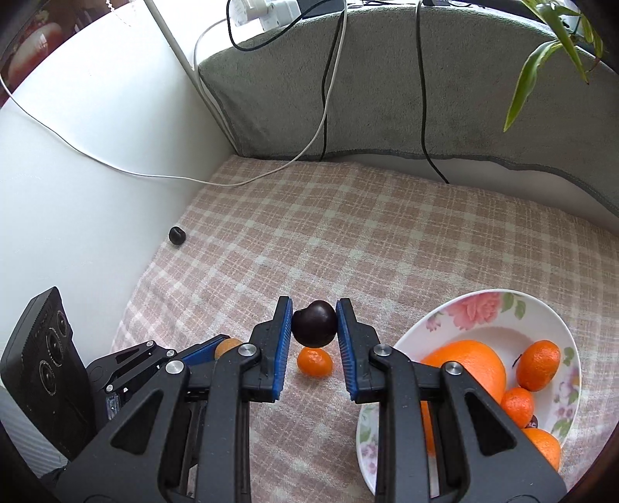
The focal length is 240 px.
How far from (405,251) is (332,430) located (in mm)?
169

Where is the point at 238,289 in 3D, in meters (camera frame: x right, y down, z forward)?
(-0.078, 0.048, 0.247)

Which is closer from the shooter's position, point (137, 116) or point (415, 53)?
point (415, 53)

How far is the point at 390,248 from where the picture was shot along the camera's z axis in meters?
0.218

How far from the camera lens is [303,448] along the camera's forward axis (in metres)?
0.138

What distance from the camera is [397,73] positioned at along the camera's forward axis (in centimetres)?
17.8

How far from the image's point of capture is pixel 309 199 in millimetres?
288

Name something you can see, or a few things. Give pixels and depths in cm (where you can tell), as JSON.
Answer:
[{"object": "white wall", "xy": [99, 151]}, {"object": "dark plum", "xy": [313, 324], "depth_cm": 11.6}, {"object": "flowered white bowl", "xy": [484, 310], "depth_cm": 13.4}, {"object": "small tangerine", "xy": [314, 362], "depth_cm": 16.4}]

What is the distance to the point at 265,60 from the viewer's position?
0.226 m

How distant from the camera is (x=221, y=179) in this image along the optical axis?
384mm

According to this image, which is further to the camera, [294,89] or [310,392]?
[294,89]

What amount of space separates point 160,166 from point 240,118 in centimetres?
15.4

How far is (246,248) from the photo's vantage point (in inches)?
10.85

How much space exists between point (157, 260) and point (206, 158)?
0.202 m

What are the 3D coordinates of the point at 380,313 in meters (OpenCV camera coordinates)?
(0.058, 0.057, 0.188)

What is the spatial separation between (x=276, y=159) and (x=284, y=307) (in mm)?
329

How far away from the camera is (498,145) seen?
177 mm
